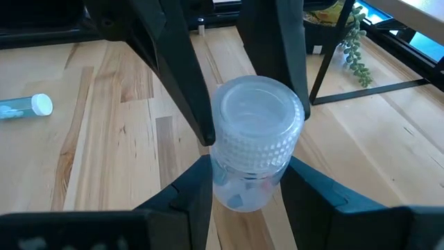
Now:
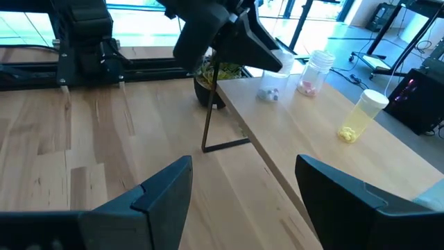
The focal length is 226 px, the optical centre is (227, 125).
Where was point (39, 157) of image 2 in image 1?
[123, 104]
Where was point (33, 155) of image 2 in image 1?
[117, 102]
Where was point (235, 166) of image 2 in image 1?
[360, 123]
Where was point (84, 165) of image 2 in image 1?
[170, 115]
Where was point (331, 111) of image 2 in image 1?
out of view
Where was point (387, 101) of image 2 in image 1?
out of view
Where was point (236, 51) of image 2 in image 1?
out of view
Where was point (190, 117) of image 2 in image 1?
hidden
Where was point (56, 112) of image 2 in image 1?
[136, 60]
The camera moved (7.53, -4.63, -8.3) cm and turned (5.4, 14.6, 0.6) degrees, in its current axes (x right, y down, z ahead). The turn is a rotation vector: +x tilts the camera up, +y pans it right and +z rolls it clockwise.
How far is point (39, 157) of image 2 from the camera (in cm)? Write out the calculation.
Match in image 1: (123, 104)
Lens distortion: small
Corrected for the turn = (123, 104) rotated by (-5.4, -14.6, -0.6) degrees = (43, 125)
Parallax in y = 125 - 157 = -32 px
Pixels from centre = 125 - 125 = 0 px
Depth = (focal length * move down - pixels from centre * move ahead) / parallax = (226 * (-4.63) - 0 * (-8.3)) / (-32) = (-1046.38 - 0) / (-32) = -1046.38 / (-32) = 32.7 cm
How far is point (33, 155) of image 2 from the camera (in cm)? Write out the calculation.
Match in image 1: (117, 102)
Lens distortion: small
Corrected for the turn = (117, 102) rotated by (-5.4, -14.6, -0.6) degrees = (34, 123)
Parallax in y = 123 - 155 = -32 px
Pixels from centre = 123 - 125 = -2 px
Depth = (focal length * move down - pixels from centre * move ahead) / parallax = (226 * (-4.63) - (-2) * (-8.3)) / (-32) = (-1046.38 - 16.6) / (-32) = -1062.98 / (-32) = 33.2 cm
